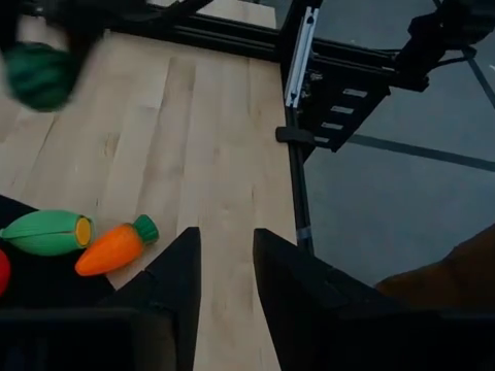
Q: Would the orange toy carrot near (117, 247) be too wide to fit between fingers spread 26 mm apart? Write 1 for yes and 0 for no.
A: 1
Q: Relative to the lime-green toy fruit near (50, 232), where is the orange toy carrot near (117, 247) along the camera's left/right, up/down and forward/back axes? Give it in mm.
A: right: 60 mm, down: 18 mm and forward: 20 mm
